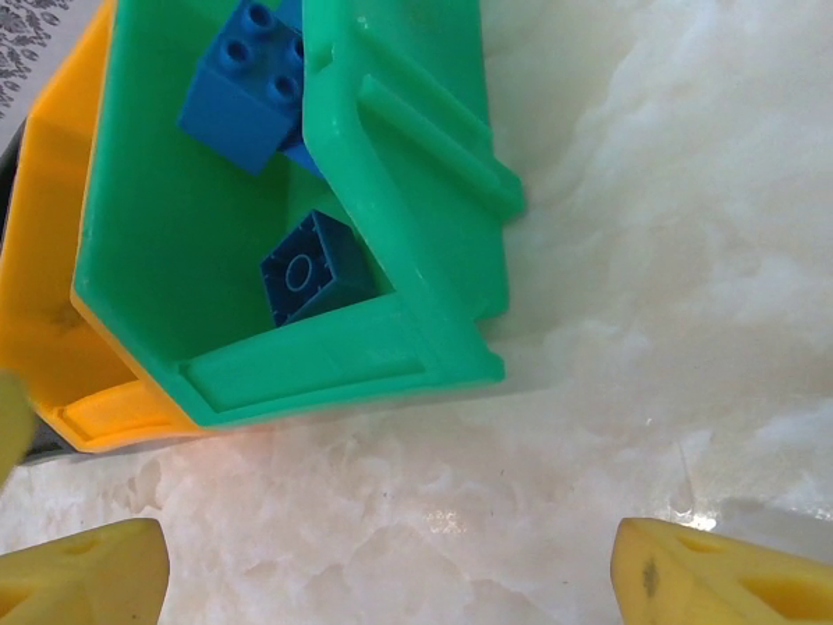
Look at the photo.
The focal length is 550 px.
the green container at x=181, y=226 vert. offset from the gripper axis, wrist cam	Up by 2.4 cm
axial distance tip to the green container	12.6 cm
fingertip-to-orange-yellow bin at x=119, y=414 distance	18.2 cm
